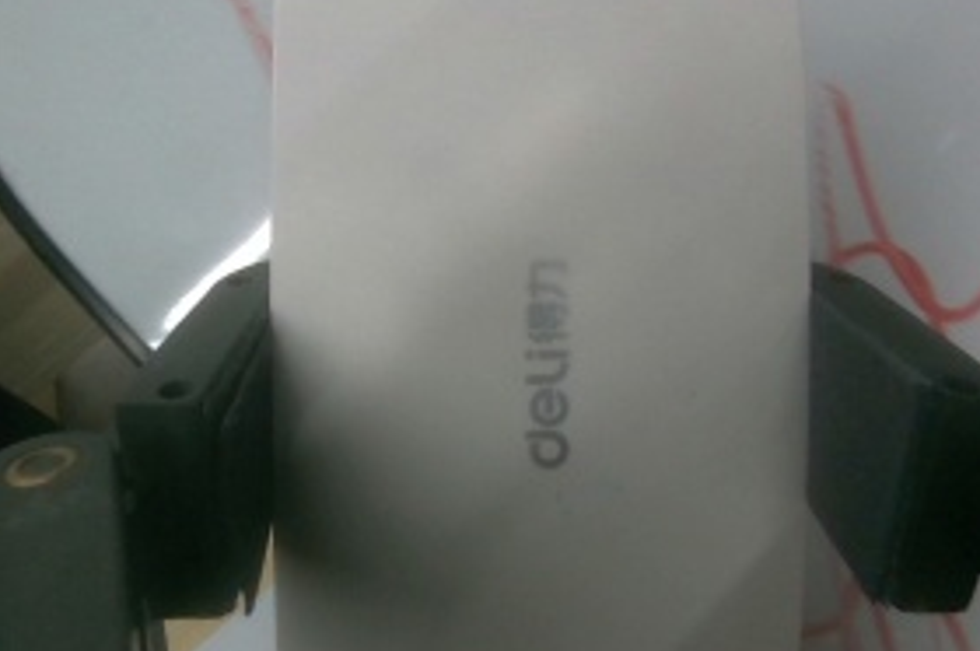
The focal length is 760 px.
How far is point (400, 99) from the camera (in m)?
0.085
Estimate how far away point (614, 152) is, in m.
0.085
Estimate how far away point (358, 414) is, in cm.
8.4
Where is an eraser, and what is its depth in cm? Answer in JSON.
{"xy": [540, 194], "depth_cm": 8.4}
